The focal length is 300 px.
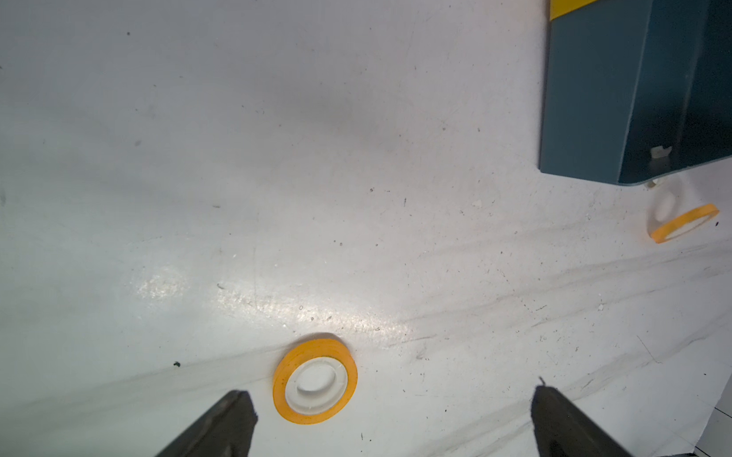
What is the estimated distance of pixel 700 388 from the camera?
0.477 metres

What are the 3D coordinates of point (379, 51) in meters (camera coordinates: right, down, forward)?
(0.008, -0.092, 0.166)

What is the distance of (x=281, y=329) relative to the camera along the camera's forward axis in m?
0.186

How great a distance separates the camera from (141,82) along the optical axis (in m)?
0.135

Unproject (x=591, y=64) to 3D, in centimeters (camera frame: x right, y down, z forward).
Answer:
(13.9, -9.4, 17.7)

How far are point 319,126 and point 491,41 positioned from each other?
0.123 metres

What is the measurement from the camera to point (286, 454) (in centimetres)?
21.1

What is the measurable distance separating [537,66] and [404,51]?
4.14 inches

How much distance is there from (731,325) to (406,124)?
67.7cm

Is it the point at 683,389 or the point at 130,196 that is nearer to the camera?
the point at 130,196

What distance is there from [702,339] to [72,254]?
0.728m

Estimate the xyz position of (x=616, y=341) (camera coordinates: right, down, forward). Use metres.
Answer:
(0.298, 0.126, 0.339)

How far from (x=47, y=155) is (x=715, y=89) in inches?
18.46

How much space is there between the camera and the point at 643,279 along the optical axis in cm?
32.7

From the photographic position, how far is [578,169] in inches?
7.75

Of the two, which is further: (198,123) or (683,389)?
(683,389)

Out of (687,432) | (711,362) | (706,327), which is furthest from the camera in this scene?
(687,432)

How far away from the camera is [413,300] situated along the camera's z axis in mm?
216

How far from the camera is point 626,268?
30.9cm

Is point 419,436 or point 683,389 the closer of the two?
point 419,436

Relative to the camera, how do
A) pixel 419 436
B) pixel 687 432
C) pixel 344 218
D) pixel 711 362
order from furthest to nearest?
pixel 687 432 > pixel 711 362 > pixel 419 436 > pixel 344 218

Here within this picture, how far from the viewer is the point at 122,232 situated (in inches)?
5.75

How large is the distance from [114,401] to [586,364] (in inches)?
16.65
